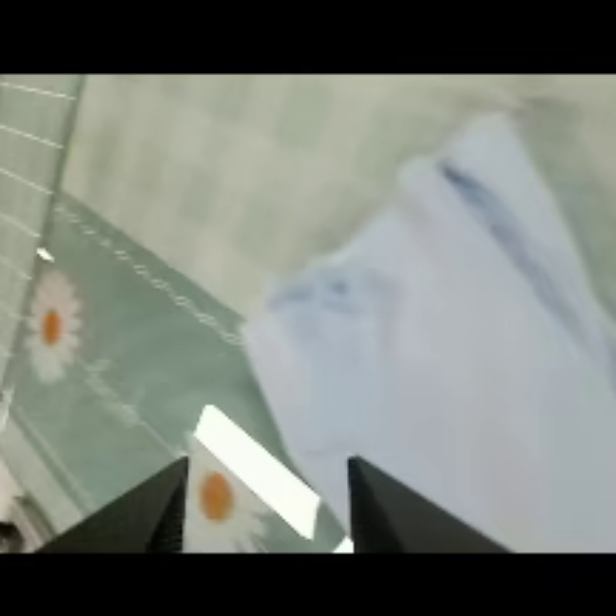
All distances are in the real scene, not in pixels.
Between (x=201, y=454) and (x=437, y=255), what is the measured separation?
0.252 m

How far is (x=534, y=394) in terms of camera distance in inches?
12.48

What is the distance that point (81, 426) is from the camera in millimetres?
629

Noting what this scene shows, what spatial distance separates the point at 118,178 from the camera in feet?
1.920

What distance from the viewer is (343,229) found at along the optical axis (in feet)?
1.312

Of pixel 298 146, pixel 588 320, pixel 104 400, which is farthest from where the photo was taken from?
pixel 104 400

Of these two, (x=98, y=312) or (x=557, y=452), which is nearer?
(x=557, y=452)

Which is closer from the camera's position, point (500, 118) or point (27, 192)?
point (500, 118)

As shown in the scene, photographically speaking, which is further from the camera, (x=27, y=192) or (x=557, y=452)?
(x=27, y=192)

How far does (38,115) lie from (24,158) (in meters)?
0.055

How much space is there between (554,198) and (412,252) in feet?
0.266

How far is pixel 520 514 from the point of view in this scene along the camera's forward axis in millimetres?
321

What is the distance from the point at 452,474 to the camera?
348 millimetres

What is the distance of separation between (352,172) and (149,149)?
0.227 metres

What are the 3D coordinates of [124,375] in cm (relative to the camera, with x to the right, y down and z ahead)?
(-16.5, 6.0, 57.6)

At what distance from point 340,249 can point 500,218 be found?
0.102 m

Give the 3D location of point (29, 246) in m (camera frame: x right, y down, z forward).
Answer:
(-0.307, -0.068, 0.709)

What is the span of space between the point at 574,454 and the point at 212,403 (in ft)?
0.879

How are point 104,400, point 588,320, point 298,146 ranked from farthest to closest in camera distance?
point 104,400 > point 298,146 > point 588,320

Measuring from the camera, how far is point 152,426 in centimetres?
54.5

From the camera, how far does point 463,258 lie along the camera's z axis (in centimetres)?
34.5

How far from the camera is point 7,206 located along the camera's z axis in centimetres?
75.6

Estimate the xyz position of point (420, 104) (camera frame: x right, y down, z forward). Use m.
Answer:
(0.059, -0.108, 0.361)
